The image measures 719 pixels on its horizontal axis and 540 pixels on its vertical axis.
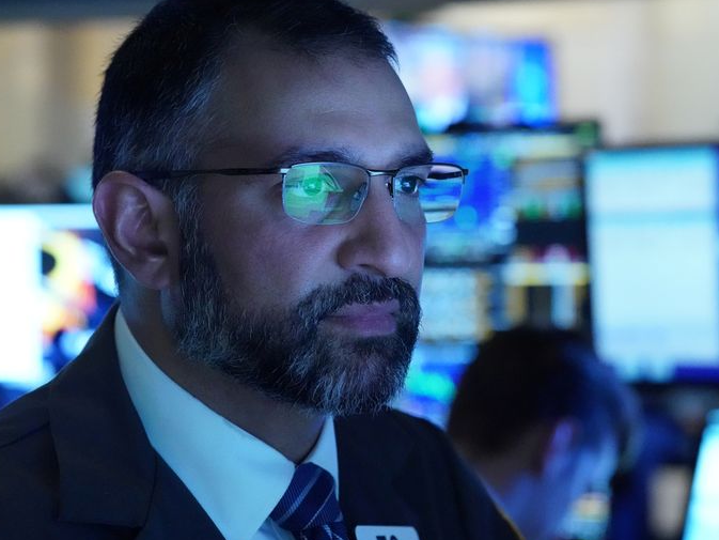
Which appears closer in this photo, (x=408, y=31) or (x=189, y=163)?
(x=189, y=163)

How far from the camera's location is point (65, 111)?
4835 millimetres

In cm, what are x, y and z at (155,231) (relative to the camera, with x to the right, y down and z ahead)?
(-21, -4, 121)

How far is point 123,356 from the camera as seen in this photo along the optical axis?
1214 millimetres

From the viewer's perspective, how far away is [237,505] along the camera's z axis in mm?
1149

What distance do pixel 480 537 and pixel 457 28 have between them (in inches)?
137

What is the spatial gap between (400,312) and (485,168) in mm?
1781

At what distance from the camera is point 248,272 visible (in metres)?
1.14

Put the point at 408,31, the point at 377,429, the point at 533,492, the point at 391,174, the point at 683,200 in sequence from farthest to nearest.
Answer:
the point at 408,31 > the point at 683,200 > the point at 533,492 > the point at 377,429 > the point at 391,174

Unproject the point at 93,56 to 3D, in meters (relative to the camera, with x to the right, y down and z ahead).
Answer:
(-1.09, -0.88, 4.78)

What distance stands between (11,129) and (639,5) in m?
2.60

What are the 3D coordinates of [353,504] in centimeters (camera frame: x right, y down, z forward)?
(-1, 26, 130)

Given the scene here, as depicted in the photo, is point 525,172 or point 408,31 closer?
point 525,172

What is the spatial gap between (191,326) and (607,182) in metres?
1.80

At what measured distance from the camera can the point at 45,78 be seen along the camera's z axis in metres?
4.81

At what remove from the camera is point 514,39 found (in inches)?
175

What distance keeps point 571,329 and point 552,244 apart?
482 millimetres

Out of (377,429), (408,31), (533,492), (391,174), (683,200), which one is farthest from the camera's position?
(408,31)

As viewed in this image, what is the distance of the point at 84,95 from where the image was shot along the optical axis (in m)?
4.83

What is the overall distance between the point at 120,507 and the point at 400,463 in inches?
16.4

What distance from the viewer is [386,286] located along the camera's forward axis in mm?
1121

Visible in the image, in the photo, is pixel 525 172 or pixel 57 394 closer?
pixel 57 394

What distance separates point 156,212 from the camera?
120 cm
